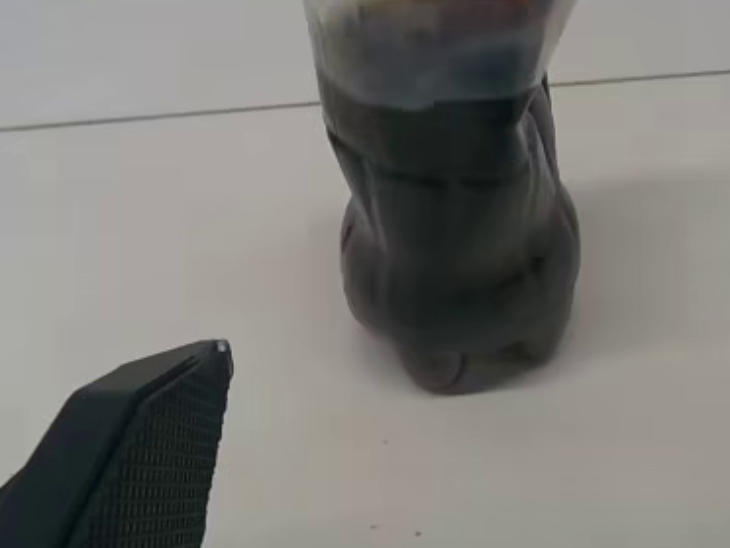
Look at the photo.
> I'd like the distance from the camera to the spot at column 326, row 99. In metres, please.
0.153 metres
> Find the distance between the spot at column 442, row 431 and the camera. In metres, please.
0.170 metres
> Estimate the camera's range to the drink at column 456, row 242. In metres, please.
0.161 metres
